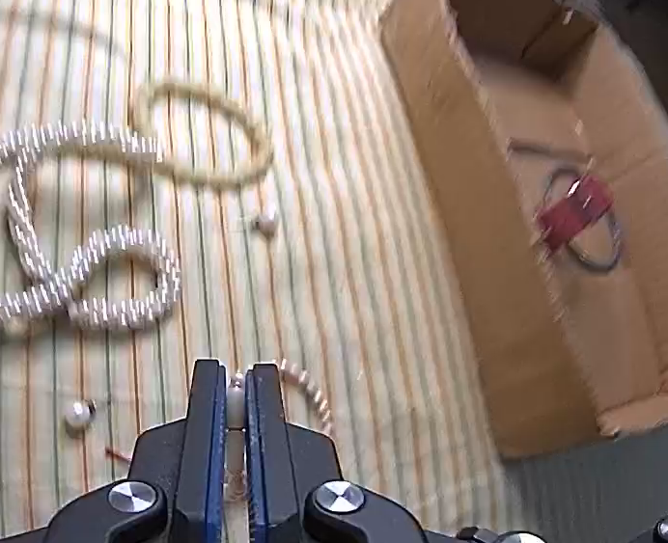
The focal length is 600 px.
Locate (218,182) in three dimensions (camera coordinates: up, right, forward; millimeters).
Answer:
(36, -47, 238)

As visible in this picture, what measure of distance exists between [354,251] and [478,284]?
59 mm

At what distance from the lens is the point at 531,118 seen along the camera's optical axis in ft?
1.196

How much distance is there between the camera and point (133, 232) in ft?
0.695

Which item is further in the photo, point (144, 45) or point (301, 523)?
point (144, 45)

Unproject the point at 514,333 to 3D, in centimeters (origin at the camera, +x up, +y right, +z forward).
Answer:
(-2.6, 7.6, 24.2)

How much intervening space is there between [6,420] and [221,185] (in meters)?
0.126

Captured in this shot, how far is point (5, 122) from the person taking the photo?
20.5cm

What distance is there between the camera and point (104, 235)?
0.200 m

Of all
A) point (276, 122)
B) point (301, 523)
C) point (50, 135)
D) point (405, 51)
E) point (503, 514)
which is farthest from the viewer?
point (405, 51)

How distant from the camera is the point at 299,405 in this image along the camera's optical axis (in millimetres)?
221

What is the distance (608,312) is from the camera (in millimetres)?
326

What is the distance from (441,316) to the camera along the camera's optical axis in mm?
268

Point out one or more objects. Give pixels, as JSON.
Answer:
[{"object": "white pearl rope", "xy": [25, 234]}, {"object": "yellowish bead ring", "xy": [209, 121]}, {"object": "cream bead necklace", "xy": [311, 387]}]

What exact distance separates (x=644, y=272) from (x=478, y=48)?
0.182 m

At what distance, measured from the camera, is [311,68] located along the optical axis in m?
0.292

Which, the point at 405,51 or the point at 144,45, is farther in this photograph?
the point at 405,51

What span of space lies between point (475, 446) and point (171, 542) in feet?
0.660
